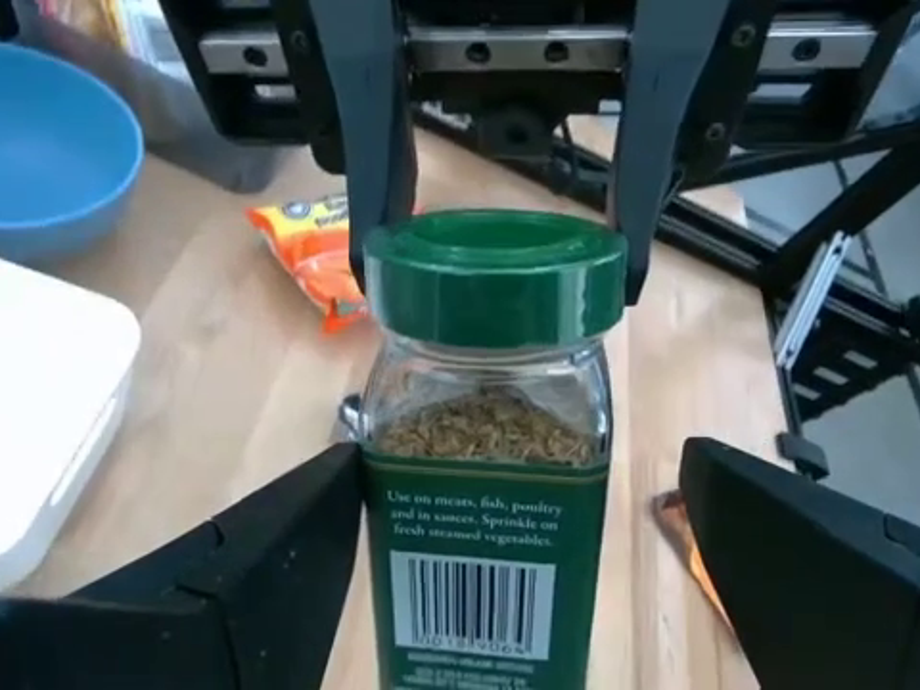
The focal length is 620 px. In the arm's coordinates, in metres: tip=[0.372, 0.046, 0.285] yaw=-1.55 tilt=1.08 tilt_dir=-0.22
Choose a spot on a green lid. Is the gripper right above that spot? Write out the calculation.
Green lid: at (495, 278)
Going straight down, the gripper lands at: (518, 460)
Error right in the picture ≈ -0.020 m
Error up in the picture ≈ 0.006 m
Picture right, in the arm's axes = (cos(yaw), sin(yaw)) = (cos(-1.55), sin(-1.55)) = (0.021, -1.000)
Picture up, in the arm's axes = (-sin(yaw), cos(yaw)) = (1.000, 0.021)
Move = error right × picture right + error up × picture up = -0.020 × (0.021, -1.000) + 0.006 × (1.000, 0.021) = (0.006, 0.020) m
New position = tip + move = (0.372, 0.046) + (0.006, 0.020) = (0.378, 0.066) m
Distance to move = √(0.006² + 0.020²) = 0.021 m
Lined up (within 0.02 m)? 0.021 ≥ 0.02, so no
